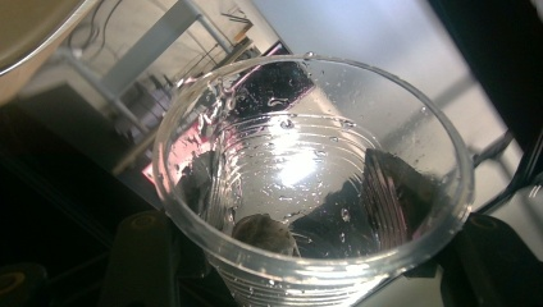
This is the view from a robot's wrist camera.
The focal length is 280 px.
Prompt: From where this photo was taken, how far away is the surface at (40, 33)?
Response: 110 mm.

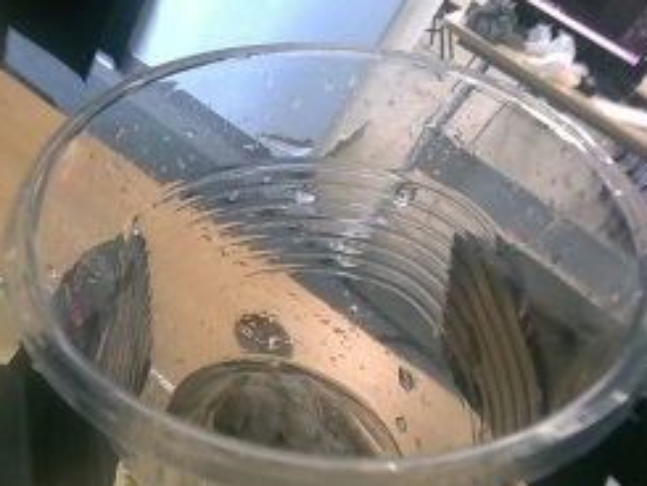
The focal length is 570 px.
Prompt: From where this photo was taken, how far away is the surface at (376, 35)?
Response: 1626 mm.

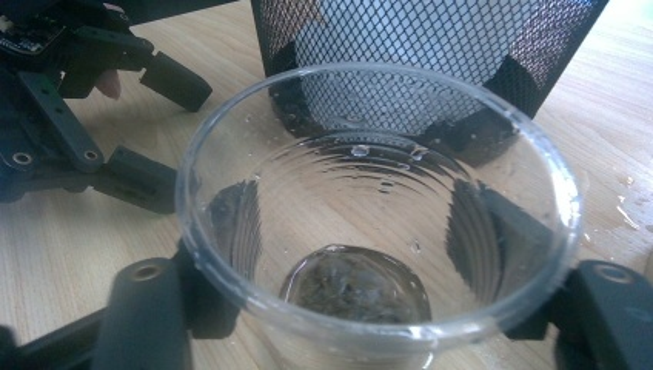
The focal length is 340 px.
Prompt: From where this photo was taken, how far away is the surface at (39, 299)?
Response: 140 mm.

